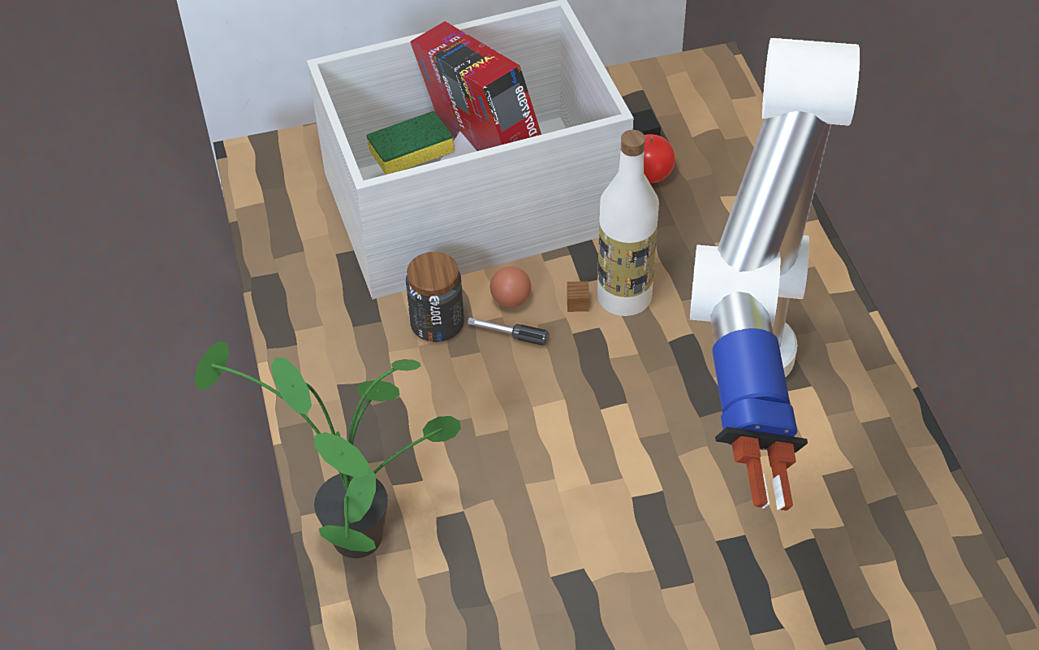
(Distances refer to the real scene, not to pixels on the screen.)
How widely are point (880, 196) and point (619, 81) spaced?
92.2cm

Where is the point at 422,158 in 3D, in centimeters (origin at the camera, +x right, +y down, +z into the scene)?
(-13.5, -23.0, 216.5)

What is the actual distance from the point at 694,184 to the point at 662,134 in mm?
113

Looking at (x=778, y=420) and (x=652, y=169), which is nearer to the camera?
(x=778, y=420)

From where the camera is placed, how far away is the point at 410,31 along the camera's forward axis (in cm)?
262.6

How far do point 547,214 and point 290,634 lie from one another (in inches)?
34.43

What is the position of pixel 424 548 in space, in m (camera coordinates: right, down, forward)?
(-0.116, 0.273, 1.914)

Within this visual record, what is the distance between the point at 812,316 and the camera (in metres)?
2.132

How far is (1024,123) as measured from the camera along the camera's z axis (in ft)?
10.728

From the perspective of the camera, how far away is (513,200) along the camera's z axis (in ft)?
6.919

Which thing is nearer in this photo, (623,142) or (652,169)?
(623,142)

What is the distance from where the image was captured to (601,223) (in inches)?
79.88

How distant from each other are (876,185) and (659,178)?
1043 mm

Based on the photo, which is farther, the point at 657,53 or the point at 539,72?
the point at 657,53

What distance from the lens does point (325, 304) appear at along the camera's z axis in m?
2.160

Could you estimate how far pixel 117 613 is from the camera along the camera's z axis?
2585 millimetres

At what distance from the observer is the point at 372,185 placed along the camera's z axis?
199.8cm
